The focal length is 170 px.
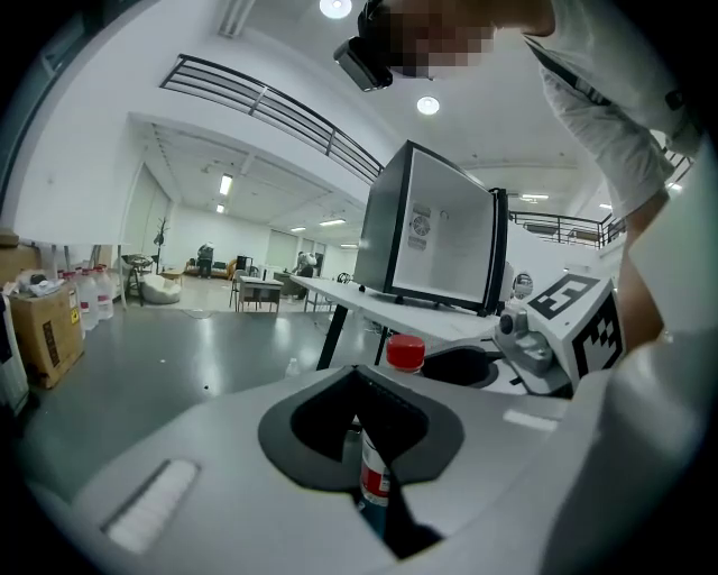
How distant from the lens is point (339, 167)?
2888mm

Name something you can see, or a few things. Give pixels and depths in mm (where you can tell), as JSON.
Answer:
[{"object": "white table", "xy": [360, 300]}, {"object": "black mini fridge", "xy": [432, 230], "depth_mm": 681}, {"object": "cardboard box", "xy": [44, 331]}]

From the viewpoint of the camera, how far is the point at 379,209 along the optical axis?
55.1cm

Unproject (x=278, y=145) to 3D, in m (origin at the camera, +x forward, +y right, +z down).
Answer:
(2.024, -1.149, -2.101)

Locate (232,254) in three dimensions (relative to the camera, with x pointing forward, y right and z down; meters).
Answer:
(5.717, -4.727, -1.127)

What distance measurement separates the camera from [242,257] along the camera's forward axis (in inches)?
237.08

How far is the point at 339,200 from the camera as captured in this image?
12.754ft

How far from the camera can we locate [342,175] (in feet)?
9.79

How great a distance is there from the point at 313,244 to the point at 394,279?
7011 millimetres

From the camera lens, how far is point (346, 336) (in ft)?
7.67

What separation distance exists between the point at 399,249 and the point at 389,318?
0.22m

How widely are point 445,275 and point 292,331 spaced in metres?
1.88

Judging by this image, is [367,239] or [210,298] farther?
[210,298]

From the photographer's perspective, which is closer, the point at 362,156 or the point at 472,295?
the point at 472,295

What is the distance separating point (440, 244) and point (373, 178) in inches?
157.00

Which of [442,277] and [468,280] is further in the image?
[442,277]

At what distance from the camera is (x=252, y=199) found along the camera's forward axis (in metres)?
4.19

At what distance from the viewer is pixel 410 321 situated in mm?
260
